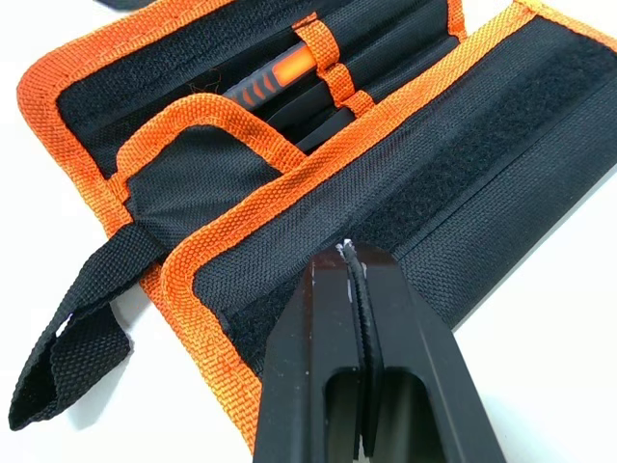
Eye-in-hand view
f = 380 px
depth at point (74, 64) (centimeters) ... 11.2
point (162, 407) distance to camera (centimeters) ... 9.5
point (210, 222) depth from viewpoint (centimeters) ... 10.8
point (210, 222) ↔ point (190, 170) distance (centimeters) ... 2.2
distance from camera to point (276, 210) (centimeters) ... 11.2
